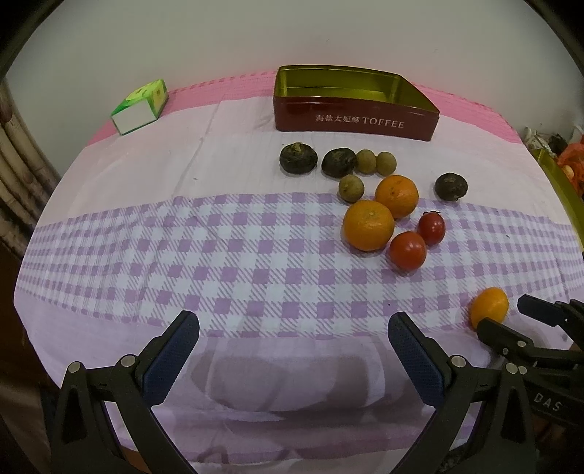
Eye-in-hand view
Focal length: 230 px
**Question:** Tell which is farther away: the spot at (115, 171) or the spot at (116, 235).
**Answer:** The spot at (115, 171).

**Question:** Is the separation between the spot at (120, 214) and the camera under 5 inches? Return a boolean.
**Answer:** False

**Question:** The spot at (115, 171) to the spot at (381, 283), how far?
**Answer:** 15.8 inches.

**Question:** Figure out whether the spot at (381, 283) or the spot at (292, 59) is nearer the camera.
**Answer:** The spot at (381, 283).

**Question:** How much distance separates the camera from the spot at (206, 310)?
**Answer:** 6.3 inches.

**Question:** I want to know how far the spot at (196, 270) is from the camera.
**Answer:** 7.0 inches.

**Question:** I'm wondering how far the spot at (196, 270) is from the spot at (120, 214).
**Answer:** 6.0 inches.

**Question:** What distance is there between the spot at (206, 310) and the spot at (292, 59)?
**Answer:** 21.3 inches.

